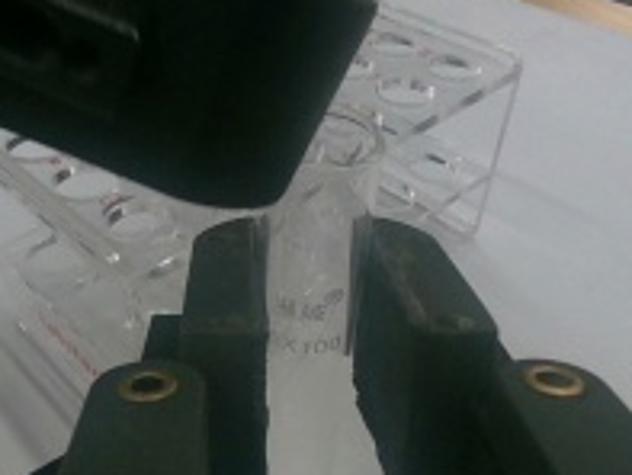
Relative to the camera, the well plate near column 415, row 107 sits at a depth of 0.21 meters.
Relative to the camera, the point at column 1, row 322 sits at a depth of 0.23 meters.
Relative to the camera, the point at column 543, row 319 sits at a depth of 0.24 meters.
